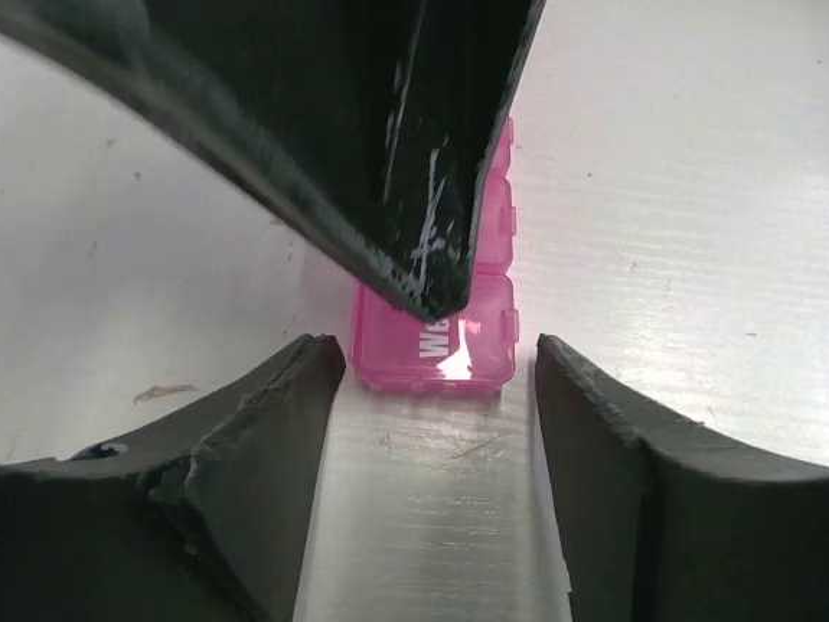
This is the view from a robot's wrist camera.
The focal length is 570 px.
Operator: Tell the distance of the fingers tips to the pink pill-organizer strip near [462, 354]. Answer in a sentence.
Robot: It's 2cm.
